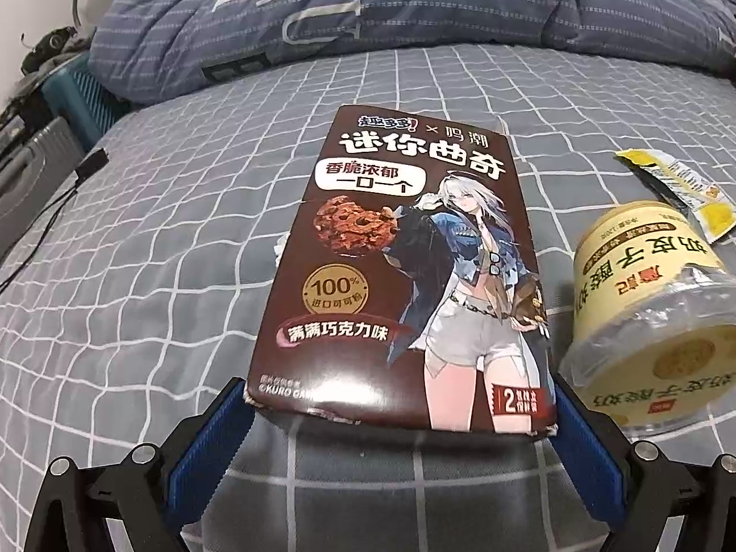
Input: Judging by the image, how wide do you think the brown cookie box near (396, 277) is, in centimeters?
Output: 8.8
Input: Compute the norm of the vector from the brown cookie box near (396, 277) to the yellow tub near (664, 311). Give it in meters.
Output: 0.080
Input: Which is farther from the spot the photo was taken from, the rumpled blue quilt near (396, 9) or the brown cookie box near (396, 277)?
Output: rumpled blue quilt
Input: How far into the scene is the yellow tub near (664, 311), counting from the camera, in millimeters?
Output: 73
